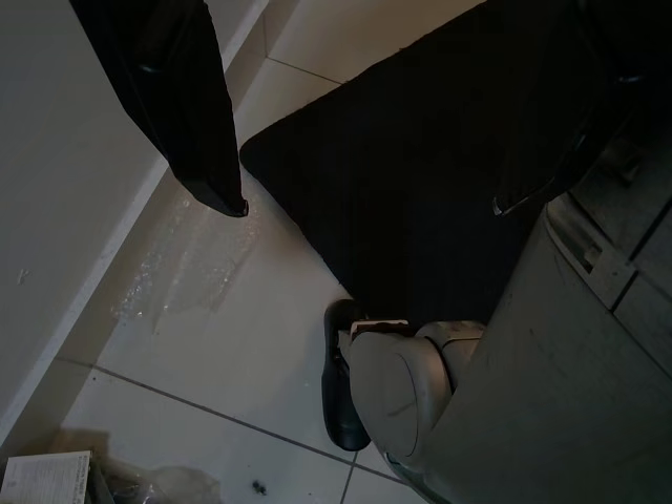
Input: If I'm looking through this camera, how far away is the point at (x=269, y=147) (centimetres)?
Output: ~67.3 cm.
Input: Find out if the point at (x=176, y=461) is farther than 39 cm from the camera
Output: Yes.
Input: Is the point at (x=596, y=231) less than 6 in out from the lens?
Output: Yes.
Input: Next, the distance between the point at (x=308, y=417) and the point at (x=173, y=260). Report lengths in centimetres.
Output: ~29.3 cm.
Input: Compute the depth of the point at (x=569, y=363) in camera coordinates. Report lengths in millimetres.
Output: ~124 mm.
